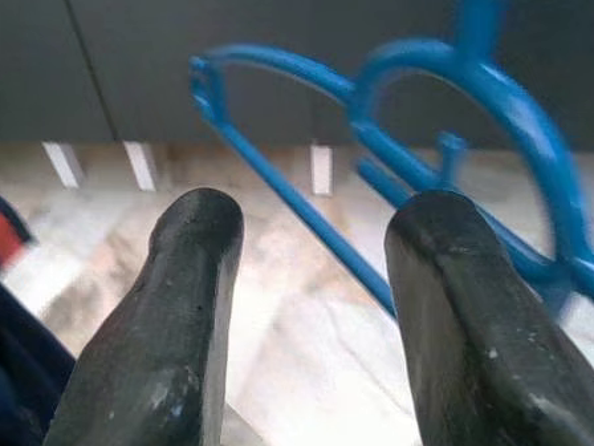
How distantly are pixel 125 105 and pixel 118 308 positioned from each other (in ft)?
3.286

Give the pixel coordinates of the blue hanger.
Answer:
[527, 125]

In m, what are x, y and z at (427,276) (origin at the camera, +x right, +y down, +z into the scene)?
(0.020, 0.008, 0.084)

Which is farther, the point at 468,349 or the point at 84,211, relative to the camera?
the point at 84,211

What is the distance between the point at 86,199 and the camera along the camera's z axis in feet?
3.445

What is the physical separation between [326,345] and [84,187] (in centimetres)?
57.8

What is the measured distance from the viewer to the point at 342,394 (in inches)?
32.70

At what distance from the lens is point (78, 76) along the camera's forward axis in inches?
37.44

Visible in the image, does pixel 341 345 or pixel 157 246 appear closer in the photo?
pixel 157 246

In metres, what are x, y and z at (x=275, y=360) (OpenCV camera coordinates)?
(-0.034, 0.217, 0.864)

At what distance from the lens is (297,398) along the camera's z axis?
828 mm

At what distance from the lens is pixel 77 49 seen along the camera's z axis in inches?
35.61

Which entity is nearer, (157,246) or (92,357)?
(92,357)

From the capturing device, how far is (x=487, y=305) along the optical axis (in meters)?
0.068

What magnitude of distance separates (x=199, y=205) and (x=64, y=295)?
3.030ft

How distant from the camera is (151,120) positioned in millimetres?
1021

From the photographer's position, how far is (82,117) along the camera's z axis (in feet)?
3.384
